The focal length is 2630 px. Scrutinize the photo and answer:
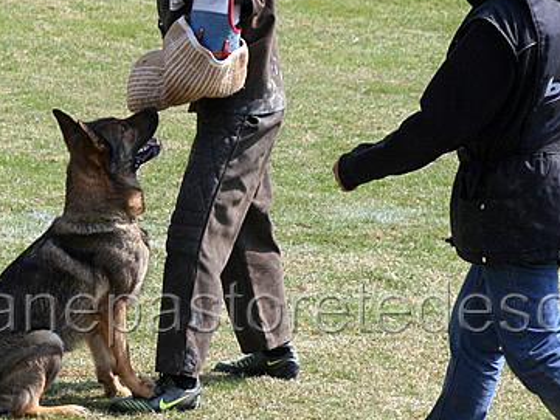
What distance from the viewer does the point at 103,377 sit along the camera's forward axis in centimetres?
1183

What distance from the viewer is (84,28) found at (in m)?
28.6

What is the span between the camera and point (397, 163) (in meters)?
8.71

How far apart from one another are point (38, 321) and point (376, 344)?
2373 millimetres

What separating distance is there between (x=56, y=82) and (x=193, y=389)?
44.6 feet

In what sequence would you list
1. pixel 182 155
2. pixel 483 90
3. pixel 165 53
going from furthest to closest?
pixel 182 155, pixel 165 53, pixel 483 90

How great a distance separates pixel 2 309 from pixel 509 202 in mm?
3405

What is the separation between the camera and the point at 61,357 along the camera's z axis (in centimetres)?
1129

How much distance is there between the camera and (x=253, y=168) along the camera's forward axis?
37.8 ft

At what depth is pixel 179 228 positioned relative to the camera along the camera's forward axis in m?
11.3

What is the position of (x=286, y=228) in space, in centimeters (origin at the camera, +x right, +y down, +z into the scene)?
(4, 12, 1708)

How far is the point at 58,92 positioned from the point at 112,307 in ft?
41.6

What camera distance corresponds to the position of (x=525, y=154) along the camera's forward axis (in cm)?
847

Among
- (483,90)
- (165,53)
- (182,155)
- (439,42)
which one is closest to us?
(483,90)

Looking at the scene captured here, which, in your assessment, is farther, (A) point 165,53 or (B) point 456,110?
(A) point 165,53

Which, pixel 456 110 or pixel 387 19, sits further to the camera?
pixel 387 19

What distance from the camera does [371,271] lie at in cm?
1541

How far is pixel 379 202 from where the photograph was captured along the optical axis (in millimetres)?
18616

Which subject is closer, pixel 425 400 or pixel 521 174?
pixel 521 174

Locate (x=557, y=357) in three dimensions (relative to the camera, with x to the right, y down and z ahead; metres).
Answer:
(0.91, 0.48, 8.63)

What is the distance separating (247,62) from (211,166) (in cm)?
48

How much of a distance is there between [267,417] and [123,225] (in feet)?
3.77

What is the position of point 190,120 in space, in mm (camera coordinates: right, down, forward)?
(-777, -777, 22679)
